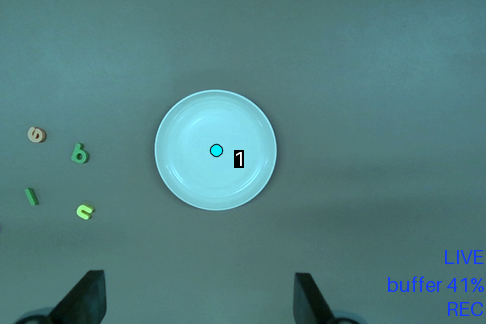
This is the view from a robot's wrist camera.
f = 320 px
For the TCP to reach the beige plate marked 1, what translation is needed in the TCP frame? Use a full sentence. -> To land the fingertips on the beige plate marked 1, translate the gripper 2 millimetres to the right, 37 millimetres up and 384 millimetres forward.
